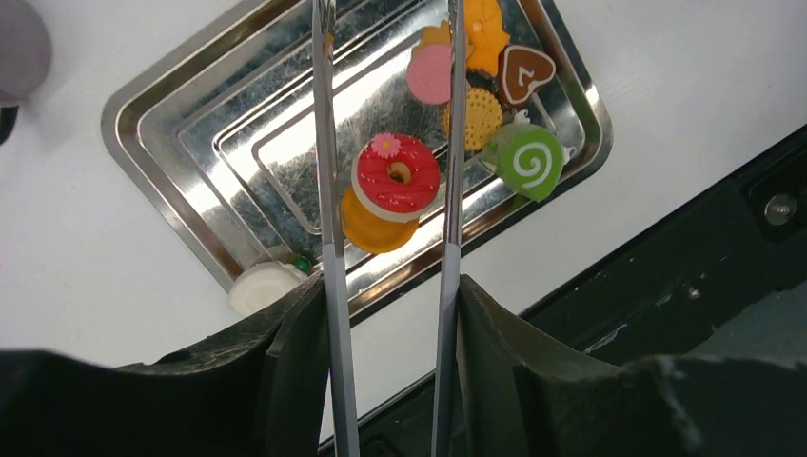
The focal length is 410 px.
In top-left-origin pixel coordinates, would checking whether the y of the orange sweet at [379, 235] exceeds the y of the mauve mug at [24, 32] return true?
yes
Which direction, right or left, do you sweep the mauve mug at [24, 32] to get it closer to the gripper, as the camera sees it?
right
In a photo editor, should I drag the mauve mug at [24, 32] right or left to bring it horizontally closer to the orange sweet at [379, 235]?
right
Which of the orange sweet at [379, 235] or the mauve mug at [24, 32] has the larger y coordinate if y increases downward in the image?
the orange sweet
